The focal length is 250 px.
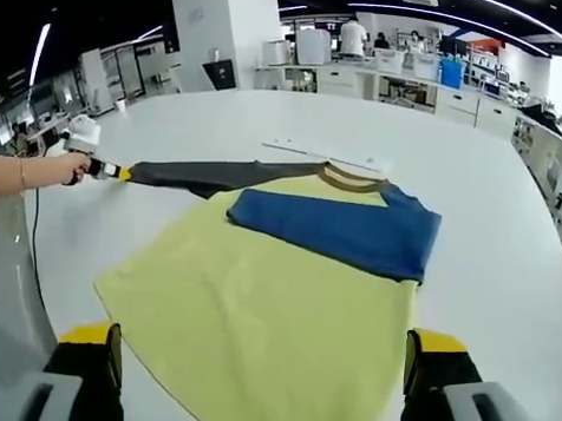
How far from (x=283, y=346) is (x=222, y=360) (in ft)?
0.198

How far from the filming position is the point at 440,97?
1621 millimetres

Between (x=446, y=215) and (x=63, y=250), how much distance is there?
677 millimetres

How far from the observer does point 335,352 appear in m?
0.202

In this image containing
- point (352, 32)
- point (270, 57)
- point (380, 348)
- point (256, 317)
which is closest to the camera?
point (380, 348)

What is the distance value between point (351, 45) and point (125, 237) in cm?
428.2

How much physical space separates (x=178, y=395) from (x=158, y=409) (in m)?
0.027

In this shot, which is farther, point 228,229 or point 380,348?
point 228,229

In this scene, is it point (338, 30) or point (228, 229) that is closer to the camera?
point (228, 229)

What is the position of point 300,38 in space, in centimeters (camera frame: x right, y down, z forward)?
(22.2, -164.4, 195.6)

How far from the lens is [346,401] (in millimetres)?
162

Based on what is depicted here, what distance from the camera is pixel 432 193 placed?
0.395m

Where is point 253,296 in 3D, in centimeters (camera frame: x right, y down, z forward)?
(-2.9, 9.4, 25.8)

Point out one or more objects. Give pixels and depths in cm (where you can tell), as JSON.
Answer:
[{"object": "yellow T-shirt", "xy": [260, 324], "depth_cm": 23.0}, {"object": "white tabletop", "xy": [484, 218]}]

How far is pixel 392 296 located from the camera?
245 millimetres

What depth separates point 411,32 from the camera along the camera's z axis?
3.917m

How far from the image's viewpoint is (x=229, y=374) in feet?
0.617

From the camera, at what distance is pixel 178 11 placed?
213.8cm
